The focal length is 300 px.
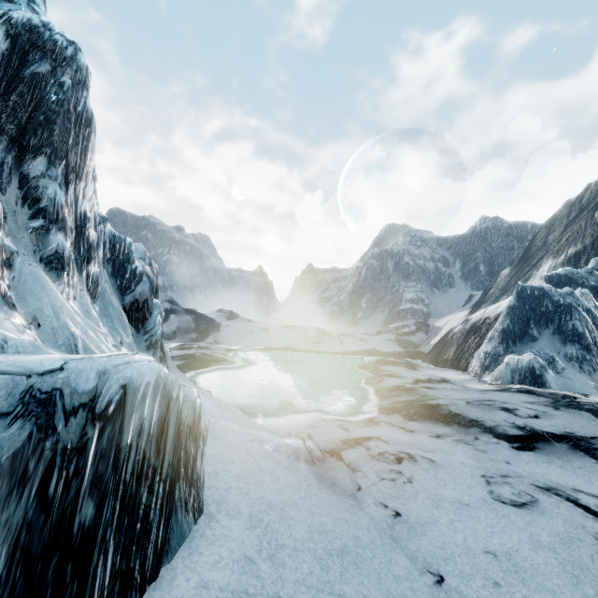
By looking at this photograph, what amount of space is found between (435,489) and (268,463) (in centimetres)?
332

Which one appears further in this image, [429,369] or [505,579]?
[429,369]

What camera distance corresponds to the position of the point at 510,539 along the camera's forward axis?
4.54 m

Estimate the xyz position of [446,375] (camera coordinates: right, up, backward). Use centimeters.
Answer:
(1116, -577, -2267)

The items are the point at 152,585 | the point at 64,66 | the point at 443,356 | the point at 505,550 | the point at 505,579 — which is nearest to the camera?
the point at 152,585

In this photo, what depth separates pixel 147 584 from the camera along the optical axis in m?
2.00

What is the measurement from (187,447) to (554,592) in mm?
4732

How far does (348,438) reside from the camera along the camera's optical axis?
841 centimetres

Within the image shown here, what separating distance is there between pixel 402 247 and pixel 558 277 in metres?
49.6

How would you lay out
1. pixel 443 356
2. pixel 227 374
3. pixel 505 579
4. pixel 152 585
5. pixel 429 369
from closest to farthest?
1. pixel 152 585
2. pixel 505 579
3. pixel 227 374
4. pixel 429 369
5. pixel 443 356

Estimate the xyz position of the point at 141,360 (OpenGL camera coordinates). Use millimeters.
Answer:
(-1039, -404, -1974)

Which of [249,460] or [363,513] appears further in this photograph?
[249,460]

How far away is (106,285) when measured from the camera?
783cm

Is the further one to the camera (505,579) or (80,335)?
(80,335)

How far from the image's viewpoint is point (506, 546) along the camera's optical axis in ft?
14.4

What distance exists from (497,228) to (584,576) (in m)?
80.0

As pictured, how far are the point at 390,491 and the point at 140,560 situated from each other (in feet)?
15.9

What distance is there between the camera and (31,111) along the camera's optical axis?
6.00 meters

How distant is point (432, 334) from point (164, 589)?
154ft

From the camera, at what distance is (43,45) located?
636cm

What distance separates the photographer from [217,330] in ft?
123

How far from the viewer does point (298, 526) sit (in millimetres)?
3643

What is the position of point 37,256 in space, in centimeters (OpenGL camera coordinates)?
(-465, 76, -533)
